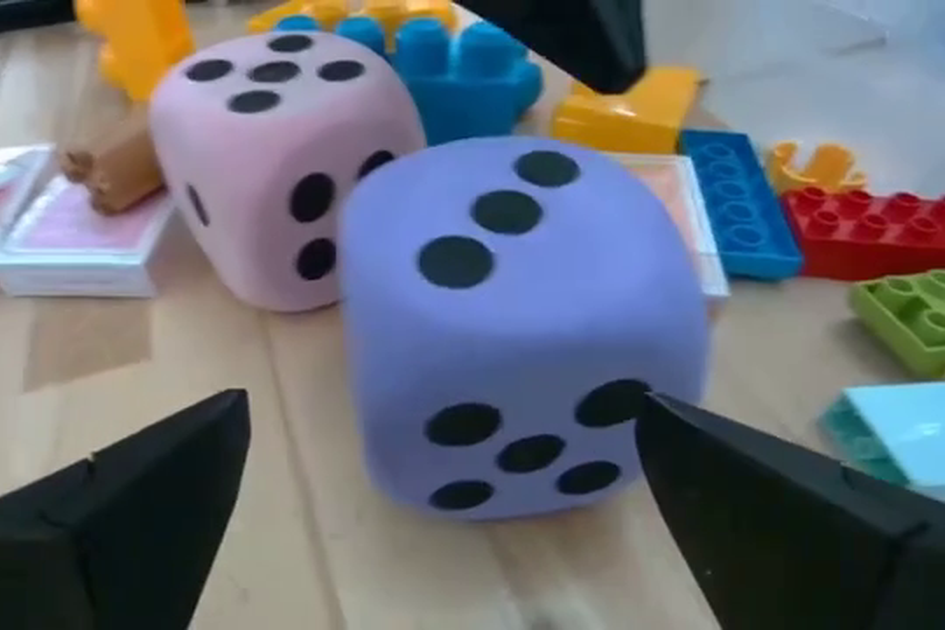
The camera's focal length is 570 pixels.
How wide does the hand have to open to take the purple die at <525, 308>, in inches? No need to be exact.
3 in

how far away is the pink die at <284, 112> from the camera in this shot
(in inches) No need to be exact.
7 in

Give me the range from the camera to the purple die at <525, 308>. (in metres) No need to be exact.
0.11 m

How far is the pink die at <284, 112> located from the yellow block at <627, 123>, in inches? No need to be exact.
6 in

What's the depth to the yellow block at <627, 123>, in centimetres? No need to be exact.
26 cm

